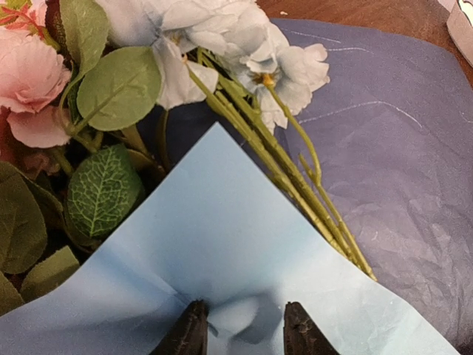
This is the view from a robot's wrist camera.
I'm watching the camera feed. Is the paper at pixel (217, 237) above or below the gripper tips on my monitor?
Above
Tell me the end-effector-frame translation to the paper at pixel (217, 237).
Left 10 mm, up 34 mm, forward 8 mm
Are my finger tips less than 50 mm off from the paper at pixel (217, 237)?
Yep
